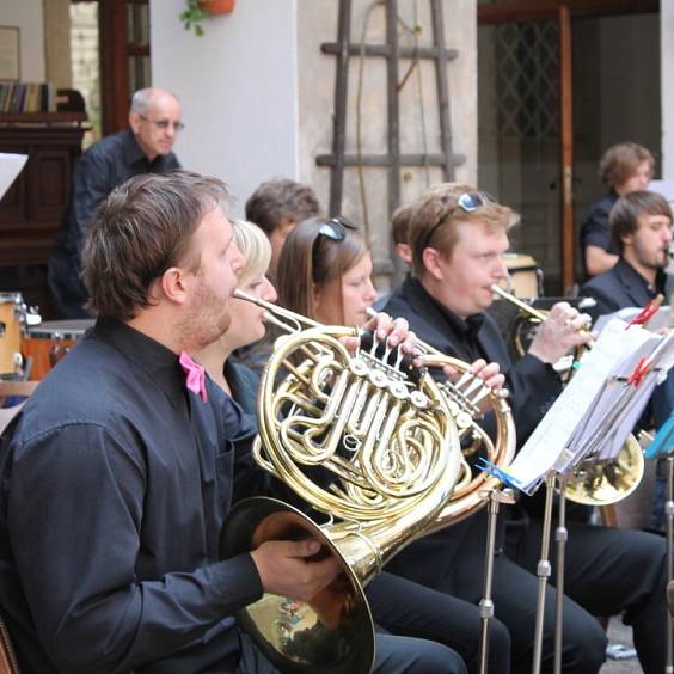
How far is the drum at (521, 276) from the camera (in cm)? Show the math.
Edges: (523, 254), (523, 299)
True span ≈ 19.8 cm
Apparent span = 299 − 254 = 45 px
Focal length ≈ 1520 px
Depth = focal length × true span / apparent span = 1520 × 19.8 / 45 = 668.8 cm
